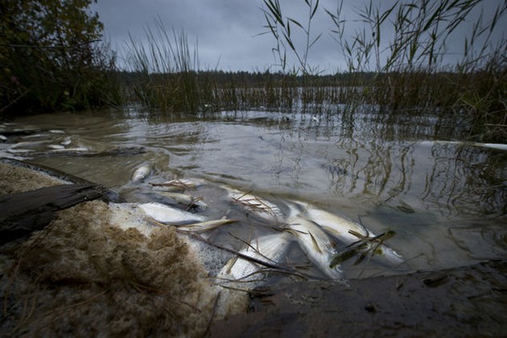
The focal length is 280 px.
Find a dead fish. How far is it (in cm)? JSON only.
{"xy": [348, 231], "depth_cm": 74.2}
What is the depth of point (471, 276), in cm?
55.5
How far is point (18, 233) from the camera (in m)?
0.575
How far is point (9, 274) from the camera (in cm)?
48.8
